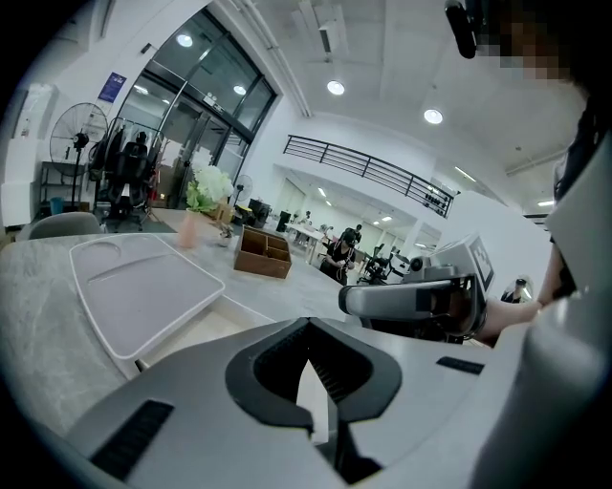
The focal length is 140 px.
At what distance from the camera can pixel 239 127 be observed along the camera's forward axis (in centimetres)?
309.1

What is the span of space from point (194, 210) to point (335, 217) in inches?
241.36

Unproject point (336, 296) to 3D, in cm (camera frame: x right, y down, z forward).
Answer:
(12.9, 20.8, 57.6)

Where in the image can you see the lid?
(143, 286)

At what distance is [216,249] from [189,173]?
3.63m

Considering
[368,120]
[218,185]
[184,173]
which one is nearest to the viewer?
[218,185]

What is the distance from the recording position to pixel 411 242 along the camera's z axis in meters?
3.91

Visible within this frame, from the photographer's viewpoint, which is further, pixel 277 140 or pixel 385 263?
pixel 277 140

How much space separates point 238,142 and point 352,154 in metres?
3.61

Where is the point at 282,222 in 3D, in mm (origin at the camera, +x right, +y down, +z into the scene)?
(-970, -1074, 6145)

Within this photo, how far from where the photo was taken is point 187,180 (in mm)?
2698

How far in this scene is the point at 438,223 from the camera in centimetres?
361.3

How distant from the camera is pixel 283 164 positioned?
15.950ft

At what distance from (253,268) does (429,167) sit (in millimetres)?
6046

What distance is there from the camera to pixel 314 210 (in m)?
6.38

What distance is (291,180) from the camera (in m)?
5.74

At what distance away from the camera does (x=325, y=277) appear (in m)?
0.73
